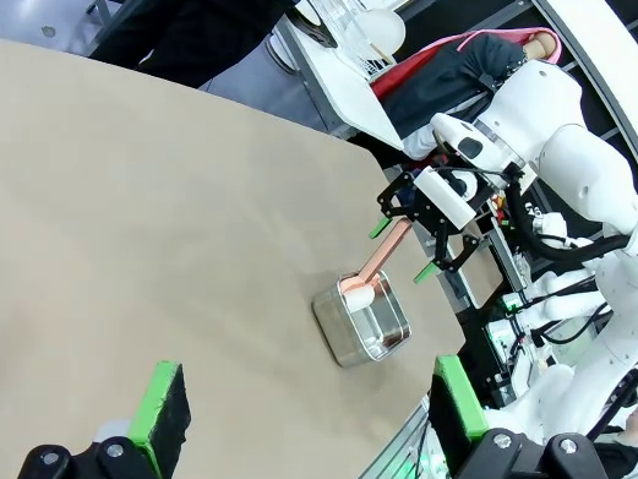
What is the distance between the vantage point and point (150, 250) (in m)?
0.42

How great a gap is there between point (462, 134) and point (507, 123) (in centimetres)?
6.7

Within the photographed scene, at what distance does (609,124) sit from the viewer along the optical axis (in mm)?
3853

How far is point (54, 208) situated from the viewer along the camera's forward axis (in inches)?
13.70

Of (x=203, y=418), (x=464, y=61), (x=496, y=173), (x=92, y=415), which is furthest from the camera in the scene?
(x=464, y=61)

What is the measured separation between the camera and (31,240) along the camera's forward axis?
315 mm

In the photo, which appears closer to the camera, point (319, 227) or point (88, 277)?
point (88, 277)

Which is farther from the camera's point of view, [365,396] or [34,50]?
[365,396]

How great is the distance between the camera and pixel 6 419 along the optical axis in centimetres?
23.2

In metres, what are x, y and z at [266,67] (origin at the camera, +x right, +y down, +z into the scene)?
(-0.387, -1.287, 3.155)

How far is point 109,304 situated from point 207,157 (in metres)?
0.29

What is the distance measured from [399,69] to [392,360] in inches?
63.80

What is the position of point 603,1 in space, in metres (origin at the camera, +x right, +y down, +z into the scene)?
(3.019, -2.508, 3.533)

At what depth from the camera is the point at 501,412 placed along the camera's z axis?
3.067 ft

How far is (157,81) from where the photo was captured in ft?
1.88

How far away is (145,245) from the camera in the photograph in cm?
42.2

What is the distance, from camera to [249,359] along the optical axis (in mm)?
463

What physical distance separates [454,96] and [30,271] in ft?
6.31

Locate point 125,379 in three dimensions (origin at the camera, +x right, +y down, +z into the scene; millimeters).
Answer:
(-159, 115, 331)

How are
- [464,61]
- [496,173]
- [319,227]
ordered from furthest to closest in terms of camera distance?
[464,61], [319,227], [496,173]

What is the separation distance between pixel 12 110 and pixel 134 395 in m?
0.29

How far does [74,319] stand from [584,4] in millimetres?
5187

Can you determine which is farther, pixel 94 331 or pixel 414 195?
pixel 414 195
